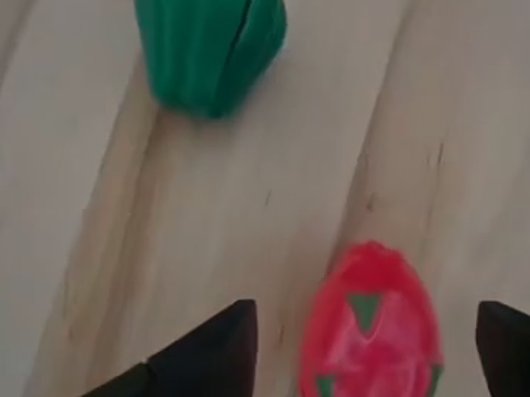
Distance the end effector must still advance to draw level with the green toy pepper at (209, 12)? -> 6.9 centimeters
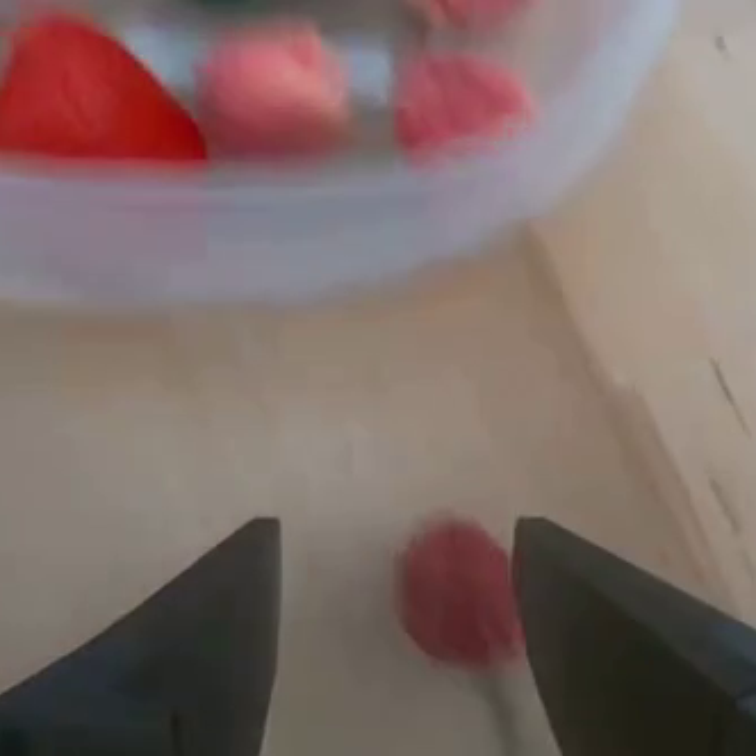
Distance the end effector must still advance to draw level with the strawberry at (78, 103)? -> 2.9 centimeters
